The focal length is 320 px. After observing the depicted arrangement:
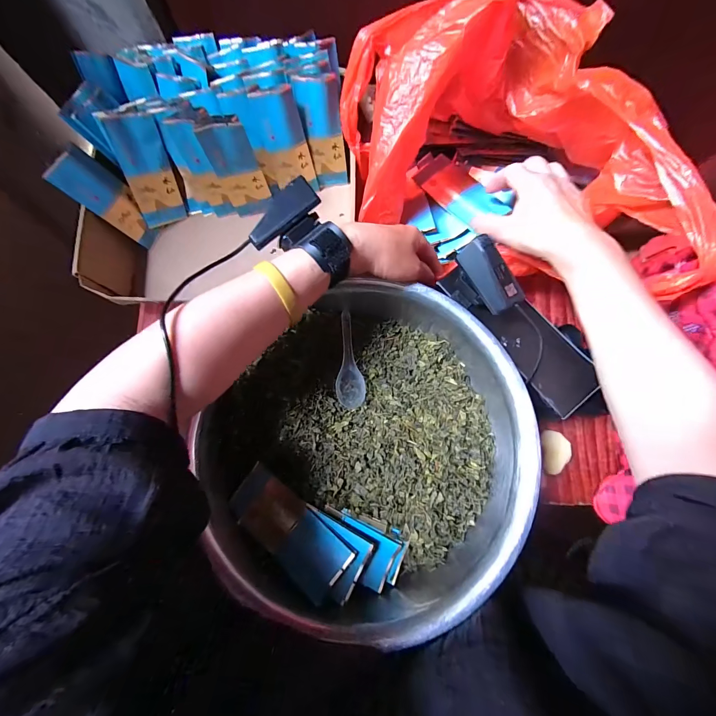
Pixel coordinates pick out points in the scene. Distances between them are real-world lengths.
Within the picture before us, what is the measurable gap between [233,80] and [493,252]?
38.0cm

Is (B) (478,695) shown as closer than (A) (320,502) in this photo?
Yes

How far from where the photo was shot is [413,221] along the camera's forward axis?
1.369 feet

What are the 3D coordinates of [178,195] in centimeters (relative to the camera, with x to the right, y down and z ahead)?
(-24.9, -22.5, 44.9)

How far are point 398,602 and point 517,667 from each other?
0.120 metres

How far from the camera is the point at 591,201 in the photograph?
32.8 cm

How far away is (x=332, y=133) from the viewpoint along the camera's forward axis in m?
0.424

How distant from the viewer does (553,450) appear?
390mm

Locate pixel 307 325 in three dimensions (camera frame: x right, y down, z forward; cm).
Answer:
(-5.7, -3.6, 36.1)

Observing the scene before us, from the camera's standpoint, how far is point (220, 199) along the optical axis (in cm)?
45.0

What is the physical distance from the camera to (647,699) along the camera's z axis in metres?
0.169

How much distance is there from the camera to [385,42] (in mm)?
329

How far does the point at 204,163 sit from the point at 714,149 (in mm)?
960

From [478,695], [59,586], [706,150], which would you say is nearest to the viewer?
[59,586]

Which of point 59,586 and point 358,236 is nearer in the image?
point 59,586

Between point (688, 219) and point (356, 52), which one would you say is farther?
point (356, 52)

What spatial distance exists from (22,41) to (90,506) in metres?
0.769

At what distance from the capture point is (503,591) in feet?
0.887

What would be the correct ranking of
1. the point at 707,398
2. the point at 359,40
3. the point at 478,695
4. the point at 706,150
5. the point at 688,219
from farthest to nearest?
the point at 706,150
the point at 359,40
the point at 688,219
the point at 707,398
the point at 478,695

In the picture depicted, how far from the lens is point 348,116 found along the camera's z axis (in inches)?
14.43

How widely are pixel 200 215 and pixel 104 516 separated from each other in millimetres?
445

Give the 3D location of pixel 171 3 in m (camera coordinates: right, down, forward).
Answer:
(-0.258, -0.489, 0.446)

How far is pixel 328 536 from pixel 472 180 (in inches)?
17.55
